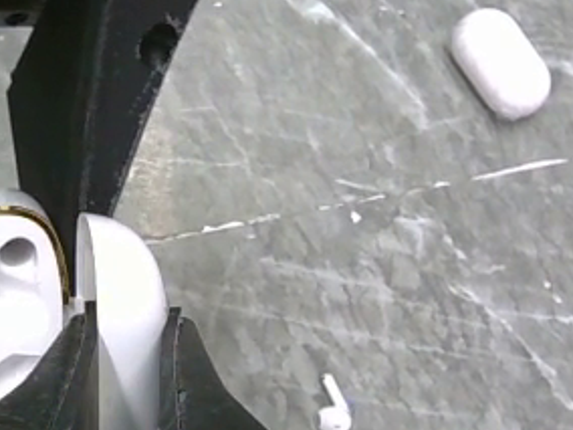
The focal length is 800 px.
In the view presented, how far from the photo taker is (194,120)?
43.9 cm

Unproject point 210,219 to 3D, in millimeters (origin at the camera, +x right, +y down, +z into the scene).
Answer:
(-42, 2, 432)

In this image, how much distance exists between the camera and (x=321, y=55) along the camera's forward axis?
18.39 inches

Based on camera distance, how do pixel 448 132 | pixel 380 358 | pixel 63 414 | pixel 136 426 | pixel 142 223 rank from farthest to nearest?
pixel 448 132 > pixel 380 358 > pixel 142 223 > pixel 136 426 > pixel 63 414

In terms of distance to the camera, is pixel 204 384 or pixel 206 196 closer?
pixel 204 384

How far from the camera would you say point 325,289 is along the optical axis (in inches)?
17.55

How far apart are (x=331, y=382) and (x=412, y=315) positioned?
0.061 m

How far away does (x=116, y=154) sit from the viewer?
0.151 metres

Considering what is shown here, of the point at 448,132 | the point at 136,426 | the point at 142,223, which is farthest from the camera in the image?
the point at 448,132

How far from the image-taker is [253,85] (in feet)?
1.482

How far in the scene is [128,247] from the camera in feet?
0.454

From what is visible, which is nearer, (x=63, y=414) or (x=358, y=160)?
(x=63, y=414)

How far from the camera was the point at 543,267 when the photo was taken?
1.600 ft

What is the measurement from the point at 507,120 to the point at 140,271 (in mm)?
396

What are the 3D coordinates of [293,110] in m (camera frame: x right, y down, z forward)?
(0.003, -0.059, 0.457)

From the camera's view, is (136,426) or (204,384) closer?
(204,384)

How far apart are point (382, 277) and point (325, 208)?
0.050 m

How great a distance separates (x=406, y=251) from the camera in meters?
0.464

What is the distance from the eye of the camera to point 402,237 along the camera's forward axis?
46.4cm

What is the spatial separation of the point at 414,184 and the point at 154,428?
349mm

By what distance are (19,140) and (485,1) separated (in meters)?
0.386

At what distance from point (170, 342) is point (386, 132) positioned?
359mm

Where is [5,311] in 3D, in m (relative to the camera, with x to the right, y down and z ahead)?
(-0.051, 0.017, 0.137)
